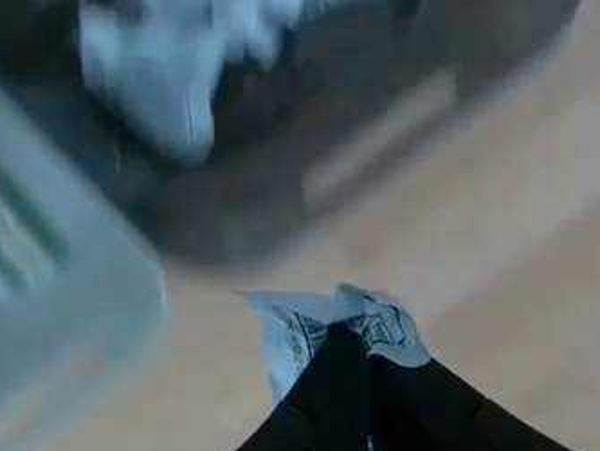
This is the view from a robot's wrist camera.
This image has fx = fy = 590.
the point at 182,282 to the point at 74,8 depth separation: 1.8 in.
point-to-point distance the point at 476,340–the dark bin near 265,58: 6.7 in.
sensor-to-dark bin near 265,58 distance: 8.7 in.
